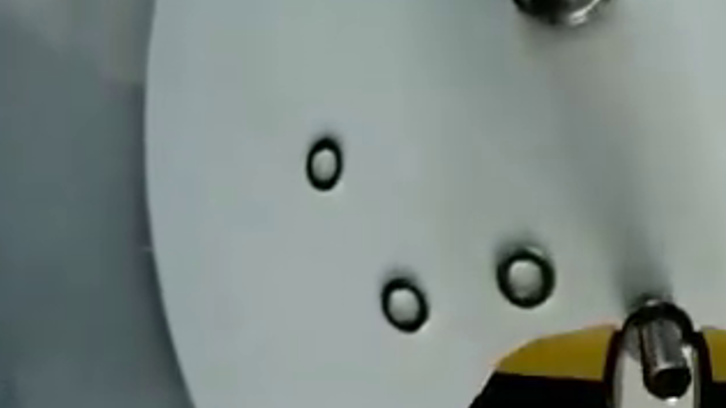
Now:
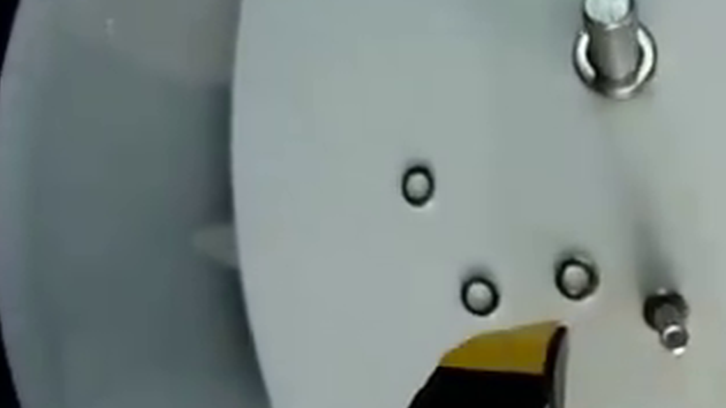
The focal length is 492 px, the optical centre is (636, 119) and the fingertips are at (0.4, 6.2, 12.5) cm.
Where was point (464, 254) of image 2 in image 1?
[383, 253]
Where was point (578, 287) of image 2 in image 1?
[529, 288]
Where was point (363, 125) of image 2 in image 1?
[269, 95]
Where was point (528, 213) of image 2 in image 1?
[465, 197]
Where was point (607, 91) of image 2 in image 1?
[554, 16]
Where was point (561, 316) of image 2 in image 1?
[513, 329]
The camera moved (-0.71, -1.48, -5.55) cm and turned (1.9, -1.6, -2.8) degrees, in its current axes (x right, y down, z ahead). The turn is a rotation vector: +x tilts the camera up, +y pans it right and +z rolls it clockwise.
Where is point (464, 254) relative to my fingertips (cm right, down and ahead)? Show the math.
Match in image 1: (383, 253)
Lens distortion: too large to triangulate
Depth ≈ 20.2 cm
Right of the camera ≈ -7.6 cm
Down from the camera ≈ 6.0 cm
Offset = (right, down, depth) - fingertips = (-7.6, 6.0, 20.2) - (0.4, 6.2, 12.5) = (-8.0, -0.2, 7.7) cm
Is that point where the fingertips would close? no
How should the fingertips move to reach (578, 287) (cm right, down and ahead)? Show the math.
Match in image 1: (529, 288)
Lens distortion: small
Without the rotation = (529, 288) rotated by (-1.9, 1.6, 2.8) degrees = (534, 300)
Parallax in x = 534 - 578 = -44 px
Pixels from centre = 534 - 636 = -102 px
Depth = (focal length × move right - pixels from centre × move ahead) / parallax = (492 × (-0.71) - (-102) × (-5.55)) / (-44) = (-349.32 - 566.1) / (-44) = -915.42 / (-44) = 20.8 cm
Right of the camera ≈ -2.6 cm
Down from the camera ≈ 7.4 cm
Offset = (right, down, depth) - fingertips = (-2.6, 7.4, 20.8) - (0.4, 6.2, 12.5) = (-3.0, 1.2, 8.3) cm
Is that point where the fingertips would close? no
